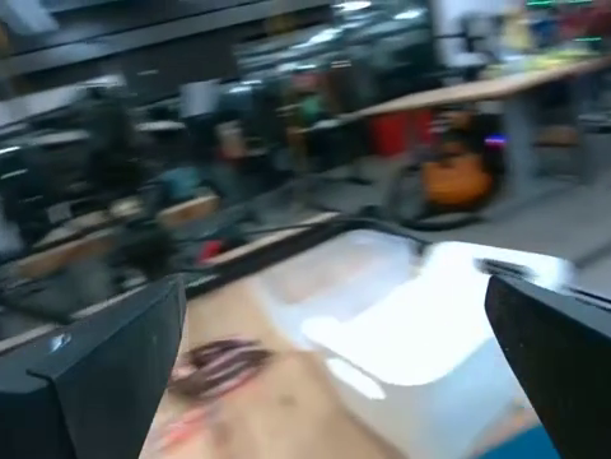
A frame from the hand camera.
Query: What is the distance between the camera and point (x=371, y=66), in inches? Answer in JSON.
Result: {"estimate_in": 149.2}
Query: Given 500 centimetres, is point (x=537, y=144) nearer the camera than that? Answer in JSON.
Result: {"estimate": true}
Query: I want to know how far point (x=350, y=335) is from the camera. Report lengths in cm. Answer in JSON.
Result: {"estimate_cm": 39.5}
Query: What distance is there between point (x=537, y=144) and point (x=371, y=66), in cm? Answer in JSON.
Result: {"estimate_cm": 158.5}
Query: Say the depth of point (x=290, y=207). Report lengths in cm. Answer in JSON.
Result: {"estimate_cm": 363.8}
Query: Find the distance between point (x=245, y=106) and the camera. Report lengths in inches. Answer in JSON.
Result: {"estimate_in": 141.6}
